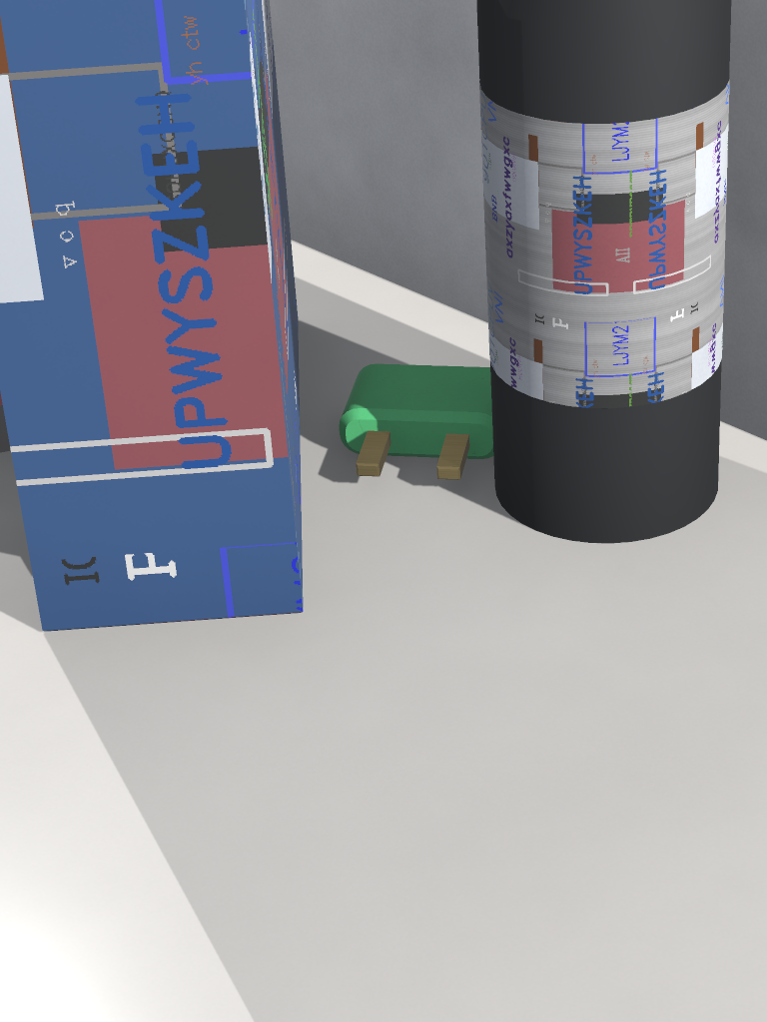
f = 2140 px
Q: Which of the two, the charger located at (418, 416) or the surface at (250, 286), is further from the camera?
A: the charger located at (418, 416)
Q: depth check: the surface at (296, 297) vs the surface at (692, 81), which is farther
A: the surface at (296, 297)
Q: Compare the surface at (423, 984) with the surface at (302, 460): which one is closer to the camera?
A: the surface at (423, 984)
Q: Please report the distance between the lens and the surface at (475, 201). No need to be exact.
A: 64cm
Q: How far from the camera would you say the surface at (738, 166) is? No need to be exact.
A: 56cm
Q: Measure the charger located at (418, 416) to the surface at (250, 286), straight line. No need to be exact.
A: 11cm
